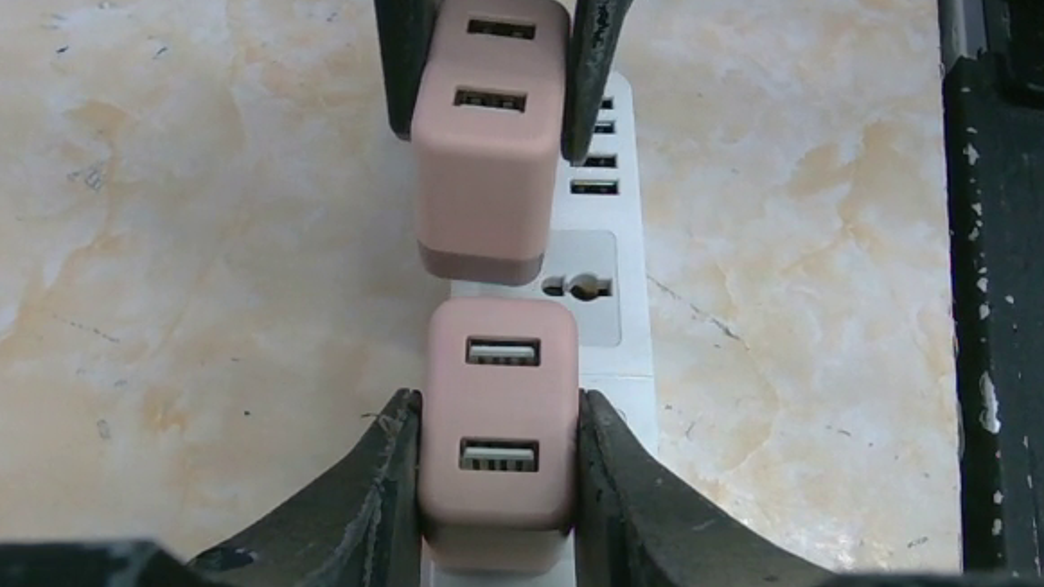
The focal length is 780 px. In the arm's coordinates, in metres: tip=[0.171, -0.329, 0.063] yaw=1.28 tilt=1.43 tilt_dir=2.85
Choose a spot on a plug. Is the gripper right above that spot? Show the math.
Plug: pixel (486, 130)
Spot straight below the gripper: (501, 411)
Error right in the picture: about -0.002 m
Error up in the picture: about 0.032 m
Picture right, in the arm's axes = (cos(yaw), sin(yaw)) = (cos(1.28), sin(1.28)) = (0.287, 0.958)
Picture up, in the arm's axes = (-sin(yaw), cos(yaw)) = (-0.958, 0.287)
Move = error right * picture right + error up * picture up = -0.002 * (0.287, 0.958) + 0.032 * (-0.958, 0.287) = (-0.031, 0.007) m
Goal = tip + move = (0.171, -0.329) + (-0.031, 0.007) = (0.140, -0.322) m
Distance to move = sqrt((-0.031)^2 + 0.007^2) = 0.032 m
Lined up (within 0.02 m)? 0.032 >= 0.02, so no
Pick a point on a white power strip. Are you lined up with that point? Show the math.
White power strip: pixel (592, 275)
Spot straight below the gripper: (501, 411)
Error right in the picture: about 0.023 m
Error up in the picture: about 0.046 m
Picture right, in the arm's axes = (cos(yaw), sin(yaw)) = (cos(1.28), sin(1.28)) = (0.287, 0.958)
Picture up, in the arm's axes = (-sin(yaw), cos(yaw)) = (-0.958, 0.287)
Move = error right * picture right + error up * picture up = 0.023 * (0.287, 0.958) + 0.046 * (-0.958, 0.287) = (-0.037, 0.035) m
Goal = tip + move = (0.171, -0.329) + (-0.037, 0.035) = (0.134, -0.294) m
Distance to move = sqrt((-0.037)^2 + 0.035^2) = 0.051 m
Lined up (within 0.02 m)? 0.051 >= 0.02, so no
